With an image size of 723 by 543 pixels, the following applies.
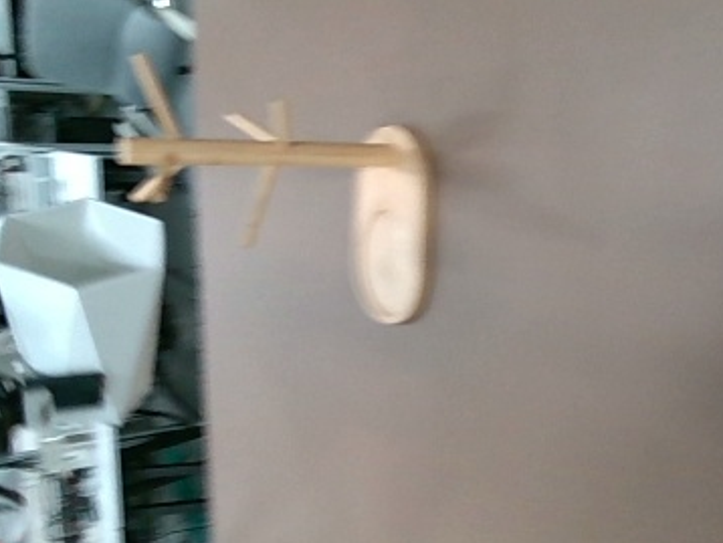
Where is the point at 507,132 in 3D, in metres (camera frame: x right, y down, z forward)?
(0.134, -0.126, 0.712)

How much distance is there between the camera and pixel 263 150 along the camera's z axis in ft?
2.531

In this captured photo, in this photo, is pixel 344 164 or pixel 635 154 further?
pixel 344 164

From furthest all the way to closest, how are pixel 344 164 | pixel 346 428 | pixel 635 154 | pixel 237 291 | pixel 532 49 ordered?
1. pixel 237 291
2. pixel 346 428
3. pixel 344 164
4. pixel 532 49
5. pixel 635 154

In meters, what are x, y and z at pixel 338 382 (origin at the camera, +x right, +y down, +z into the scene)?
(-0.030, 0.152, 1.059)

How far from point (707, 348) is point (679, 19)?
231mm

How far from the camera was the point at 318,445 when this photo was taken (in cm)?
113.7

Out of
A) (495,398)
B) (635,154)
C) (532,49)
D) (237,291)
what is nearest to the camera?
(635,154)

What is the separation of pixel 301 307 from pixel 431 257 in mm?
352

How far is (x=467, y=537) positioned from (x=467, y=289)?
0.269m

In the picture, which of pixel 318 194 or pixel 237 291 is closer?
pixel 318 194

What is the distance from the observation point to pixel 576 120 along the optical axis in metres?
0.633

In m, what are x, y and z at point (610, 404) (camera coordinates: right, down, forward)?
(0.204, 0.109, 0.620)

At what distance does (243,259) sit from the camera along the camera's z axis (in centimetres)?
133.8

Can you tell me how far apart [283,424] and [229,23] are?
0.656 metres

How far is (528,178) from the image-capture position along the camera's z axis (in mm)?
691

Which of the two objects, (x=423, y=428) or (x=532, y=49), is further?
(x=423, y=428)

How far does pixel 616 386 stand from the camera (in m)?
0.612

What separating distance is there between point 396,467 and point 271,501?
0.456m

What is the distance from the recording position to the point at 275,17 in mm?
1146

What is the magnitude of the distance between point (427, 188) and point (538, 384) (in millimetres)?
248

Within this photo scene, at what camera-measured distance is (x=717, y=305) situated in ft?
1.720

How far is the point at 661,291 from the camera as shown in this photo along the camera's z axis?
0.567 meters
